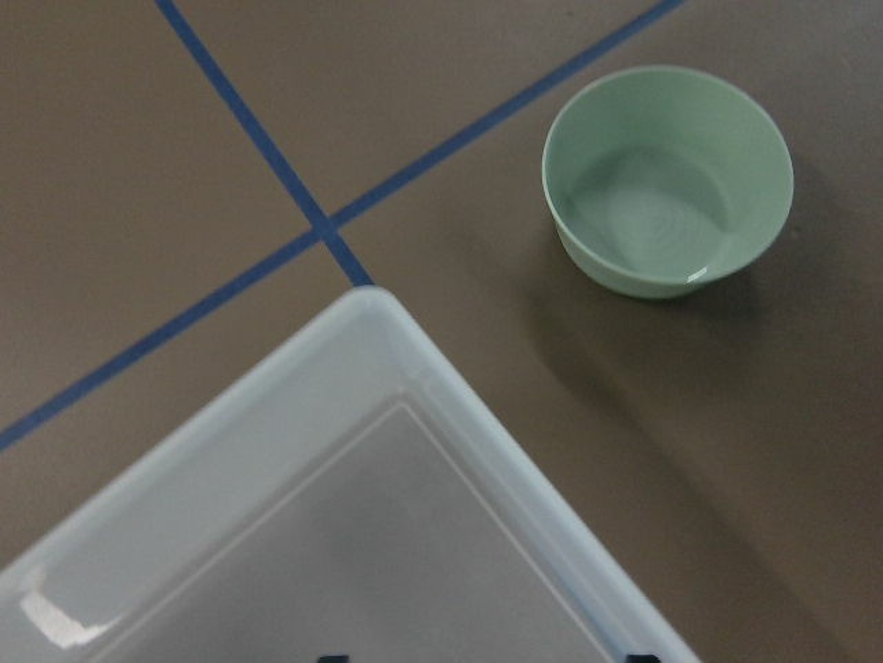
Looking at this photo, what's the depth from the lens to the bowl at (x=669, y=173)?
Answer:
Around 355 mm.
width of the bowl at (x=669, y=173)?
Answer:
Around 118 mm.
